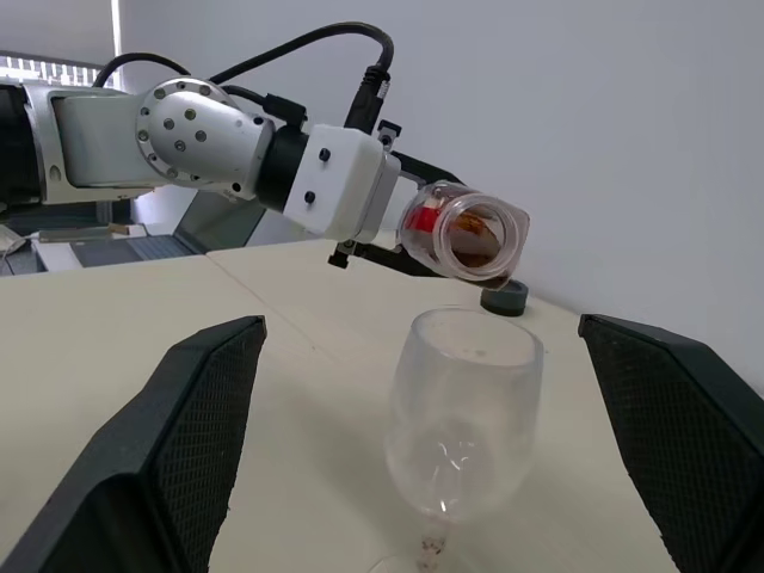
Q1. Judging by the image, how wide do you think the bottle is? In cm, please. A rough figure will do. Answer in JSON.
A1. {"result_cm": 4}

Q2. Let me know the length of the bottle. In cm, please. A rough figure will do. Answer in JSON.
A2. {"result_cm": 6}

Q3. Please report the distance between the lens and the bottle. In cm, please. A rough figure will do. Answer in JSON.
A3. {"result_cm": 22}

